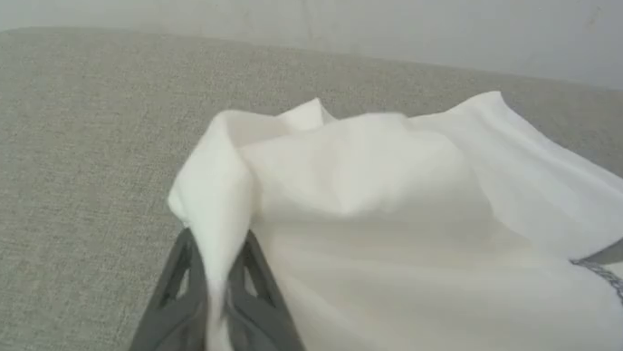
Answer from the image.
From this vantage point, how far off is the spot at pixel (x=109, y=180) (m)? -> 0.208
How far does the camera sit from the spot at pixel (x=500, y=172) (m)? -> 0.249
Report the depth difference of the spot at pixel (x=594, y=52) with respect to the spot at pixel (x=46, y=311). In m, please. -> 0.322
Hey, which is nearer the camera, the spot at pixel (x=363, y=101) or the spot at pixel (x=278, y=16)? -> spot at pixel (x=363, y=101)
depth of the spot at pixel (x=587, y=122)
In m, please. -> 0.303
what is distance between the spot at pixel (x=46, y=311) and the spot at pixel (x=594, y=52)
In m, please. -> 0.520
In three-dimensional space, how far apart are the spot at pixel (x=587, y=122) and the spot at pixel (x=500, y=172) (m)? -> 0.095
How far apart are the spot at pixel (x=109, y=180) and the spot at pixel (x=278, y=16) in real space, point to point (m)? -> 0.319
